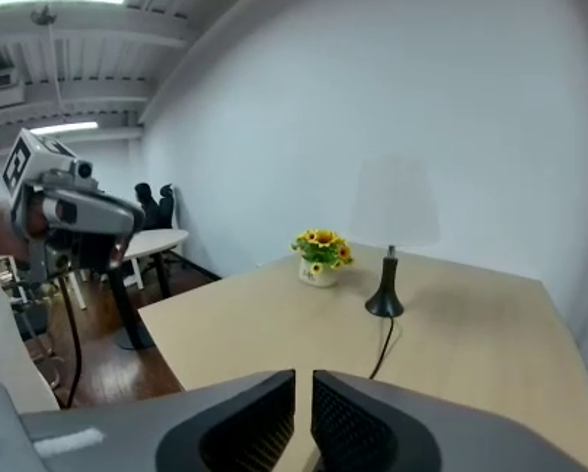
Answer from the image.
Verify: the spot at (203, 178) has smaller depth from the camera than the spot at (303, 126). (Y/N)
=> N
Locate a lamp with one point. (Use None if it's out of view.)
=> (389, 278)
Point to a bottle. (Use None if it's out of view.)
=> None
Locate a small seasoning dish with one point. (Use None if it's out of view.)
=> None
